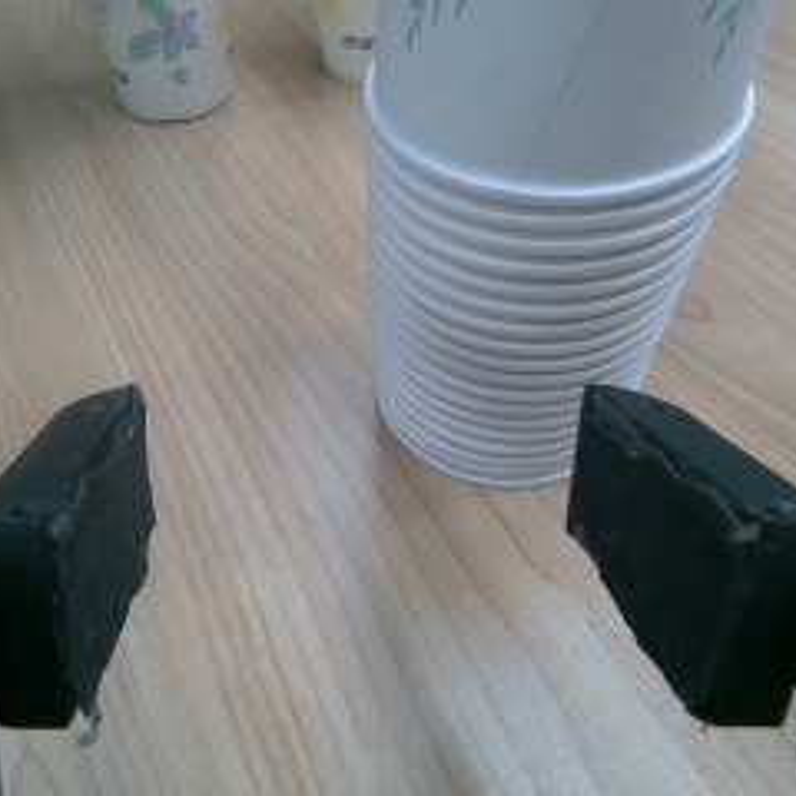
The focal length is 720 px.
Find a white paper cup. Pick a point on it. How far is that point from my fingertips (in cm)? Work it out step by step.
Where the fingertips would meet: pixel (360, 439), depth ~ 11.2 cm
White paper cup: pixel (167, 38), depth ~ 28.9 cm
Ahead = object depth - fingertip depth = 28.9 - 11.2 = 17.7 cm
Right of the fingertips ~ -6.4 cm
Down from the fingertips ~ -15.2 cm
Distance = sqrt(ahead**2 + right**2 + down**2) = sqrt(17.7**2 + (-6.4)**2 + (-15.2)**2) = 24.2 cm
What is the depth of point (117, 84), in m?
0.31
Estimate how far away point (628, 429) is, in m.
0.09
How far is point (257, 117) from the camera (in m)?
0.32
